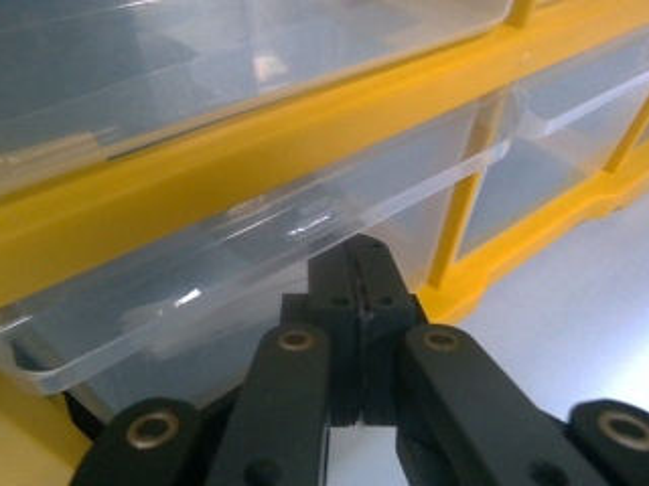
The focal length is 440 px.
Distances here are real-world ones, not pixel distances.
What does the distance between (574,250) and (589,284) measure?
2.0 centimetres

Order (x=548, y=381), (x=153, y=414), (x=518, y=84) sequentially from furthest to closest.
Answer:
(x=548, y=381), (x=518, y=84), (x=153, y=414)

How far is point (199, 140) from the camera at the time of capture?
0.067 meters

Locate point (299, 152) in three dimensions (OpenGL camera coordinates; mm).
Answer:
(-5, 16, -76)

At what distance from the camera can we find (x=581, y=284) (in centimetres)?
20.1

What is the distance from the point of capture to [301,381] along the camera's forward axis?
0.209ft

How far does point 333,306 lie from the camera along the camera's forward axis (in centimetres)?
8.2

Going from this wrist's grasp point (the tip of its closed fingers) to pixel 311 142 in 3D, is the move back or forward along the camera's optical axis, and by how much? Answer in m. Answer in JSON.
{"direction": "back", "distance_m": 0.038}

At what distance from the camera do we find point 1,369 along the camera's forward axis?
0.203ft

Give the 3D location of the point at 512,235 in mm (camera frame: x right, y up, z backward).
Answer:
(76, 3, -183)

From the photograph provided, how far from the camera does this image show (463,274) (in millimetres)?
169

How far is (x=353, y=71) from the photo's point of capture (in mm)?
79

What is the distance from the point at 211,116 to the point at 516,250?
0.148 m

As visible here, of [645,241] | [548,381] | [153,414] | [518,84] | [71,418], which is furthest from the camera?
[645,241]

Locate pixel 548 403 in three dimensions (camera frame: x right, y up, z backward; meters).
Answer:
(0.081, -0.058, -0.163)

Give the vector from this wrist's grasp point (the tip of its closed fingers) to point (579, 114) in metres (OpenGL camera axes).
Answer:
(0.065, 0.042, -0.008)

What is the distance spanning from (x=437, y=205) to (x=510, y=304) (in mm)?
81

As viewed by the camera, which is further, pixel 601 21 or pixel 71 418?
pixel 601 21

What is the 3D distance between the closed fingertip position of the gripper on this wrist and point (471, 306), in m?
0.081

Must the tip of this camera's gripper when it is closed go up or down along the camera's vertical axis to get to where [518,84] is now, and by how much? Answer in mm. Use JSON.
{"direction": "up", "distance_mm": 45}

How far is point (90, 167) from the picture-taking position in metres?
0.061

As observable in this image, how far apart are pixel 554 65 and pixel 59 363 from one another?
5.00 inches

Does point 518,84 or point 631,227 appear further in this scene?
point 631,227

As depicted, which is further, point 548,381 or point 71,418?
point 548,381

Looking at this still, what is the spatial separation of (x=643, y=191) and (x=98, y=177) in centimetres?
26.6

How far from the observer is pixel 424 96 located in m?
0.088

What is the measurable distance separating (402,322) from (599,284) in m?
0.161
